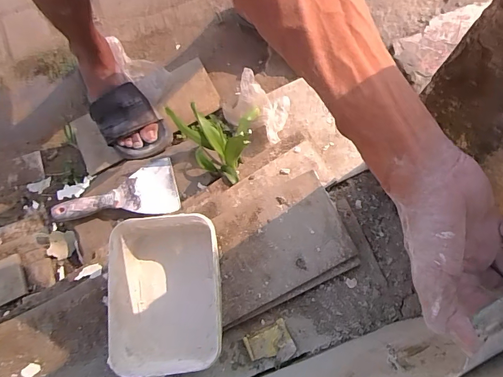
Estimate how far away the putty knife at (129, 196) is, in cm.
61.6
